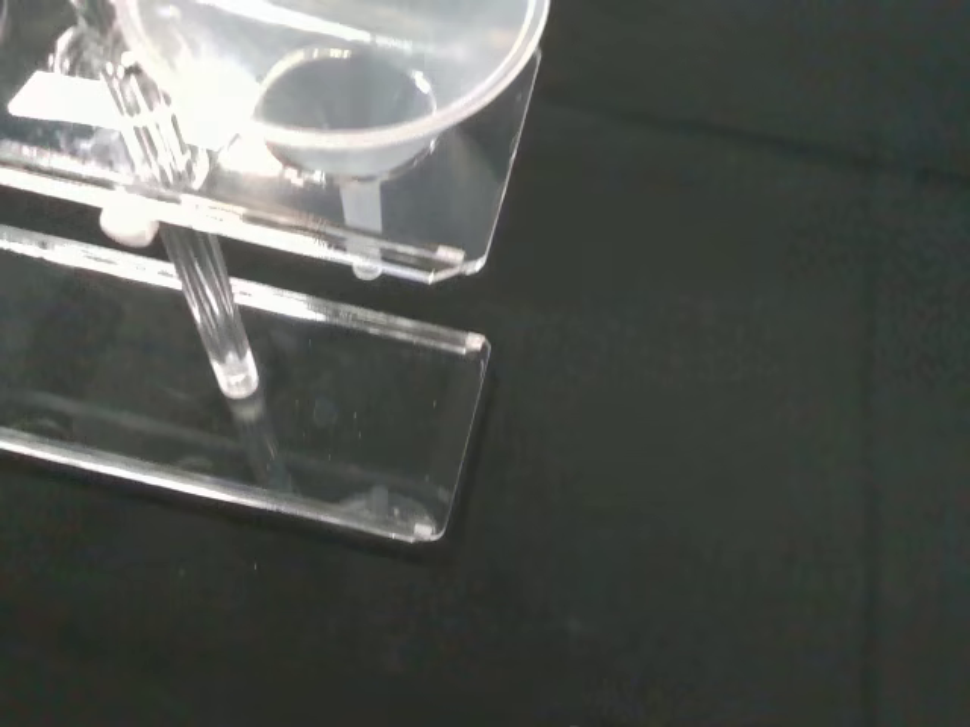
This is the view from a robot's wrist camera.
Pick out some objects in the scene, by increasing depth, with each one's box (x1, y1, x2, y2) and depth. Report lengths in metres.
1. clear plastic cup: [114, 0, 549, 177], 0.217 m
2. clear glass tube: [161, 224, 259, 400], 0.302 m
3. clear acrylic rack: [0, 0, 538, 542], 0.394 m

